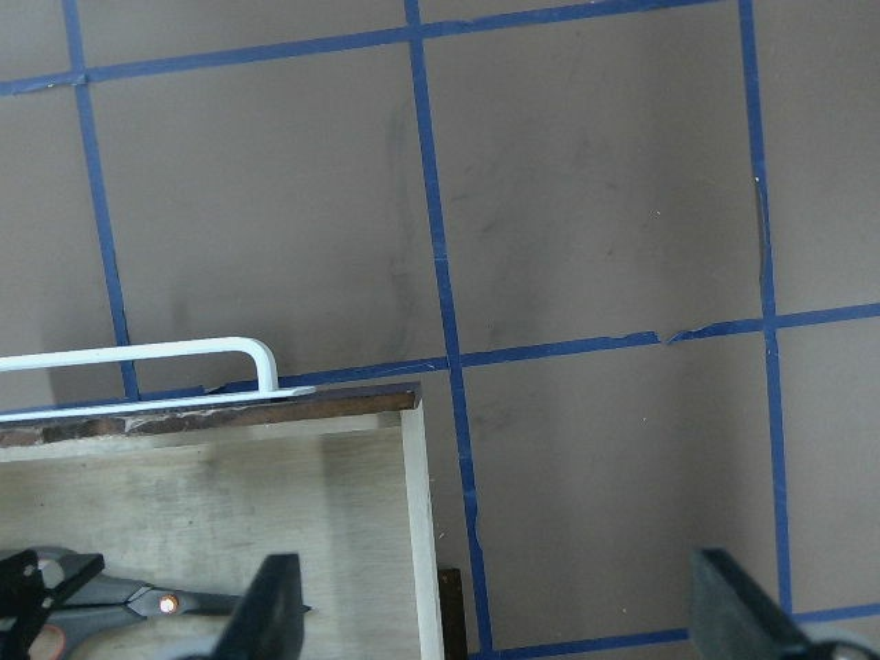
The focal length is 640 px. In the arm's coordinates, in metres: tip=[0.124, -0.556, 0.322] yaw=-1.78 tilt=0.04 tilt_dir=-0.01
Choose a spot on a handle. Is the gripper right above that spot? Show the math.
Handle: at (224, 344)
Spot straight below the gripper: (463, 384)
Offset right in the picture ≈ -0.128 m
Offset up in the picture ≈ 0.043 m
Picture right, in the arm's axes = (cos(yaw), sin(yaw)) = (cos(-1.78), sin(-1.78)) = (-0.208, -0.978)
Picture up, in the arm's axes = (-sin(yaw), cos(yaw)) = (0.978, -0.208)
Move = offset right × picture right + offset up × picture up = -0.128 × (-0.208, -0.978) + 0.043 × (0.978, -0.208) = (0.069, 0.116) m
New position = tip + move = (0.124, -0.556) + (0.069, 0.116) = (0.193, -0.440) m
Distance to move = √(0.069² + 0.116²) = 0.135 m
Lined up (within 0.02 m)? 0.135 ≥ 0.02, so no
